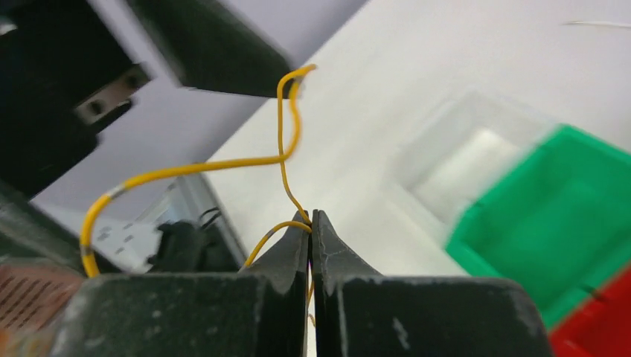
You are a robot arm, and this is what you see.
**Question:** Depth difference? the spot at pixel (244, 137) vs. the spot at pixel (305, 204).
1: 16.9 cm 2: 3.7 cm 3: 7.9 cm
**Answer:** 1

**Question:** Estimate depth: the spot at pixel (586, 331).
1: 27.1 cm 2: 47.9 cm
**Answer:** 1

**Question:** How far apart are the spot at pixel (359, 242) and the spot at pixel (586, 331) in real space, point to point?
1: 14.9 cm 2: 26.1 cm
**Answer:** 2

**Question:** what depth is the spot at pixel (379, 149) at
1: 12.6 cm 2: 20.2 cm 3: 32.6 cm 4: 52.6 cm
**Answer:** 4

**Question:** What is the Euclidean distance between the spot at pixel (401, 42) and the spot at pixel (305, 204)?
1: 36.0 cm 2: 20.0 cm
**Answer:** 1

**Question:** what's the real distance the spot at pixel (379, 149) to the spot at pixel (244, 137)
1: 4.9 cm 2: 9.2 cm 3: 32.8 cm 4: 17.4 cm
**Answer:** 3

